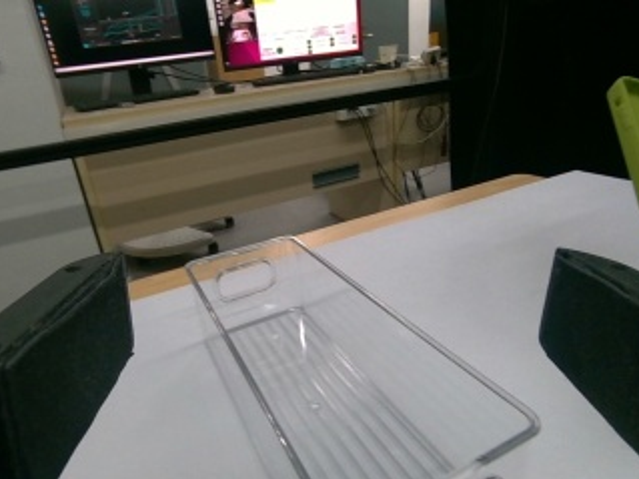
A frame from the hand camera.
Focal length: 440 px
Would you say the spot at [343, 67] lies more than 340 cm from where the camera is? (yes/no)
No.
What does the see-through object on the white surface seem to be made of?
It seems to be made of clear plastic.
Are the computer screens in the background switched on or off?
Switched on
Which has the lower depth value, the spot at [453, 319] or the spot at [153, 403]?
spot at [153, 403]
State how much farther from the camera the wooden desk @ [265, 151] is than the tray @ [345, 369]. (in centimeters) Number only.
125.1
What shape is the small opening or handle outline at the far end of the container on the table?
It is an elongated oval with rounded ends.
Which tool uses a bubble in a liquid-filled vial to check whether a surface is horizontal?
A spirit level
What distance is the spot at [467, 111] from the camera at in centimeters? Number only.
158.3
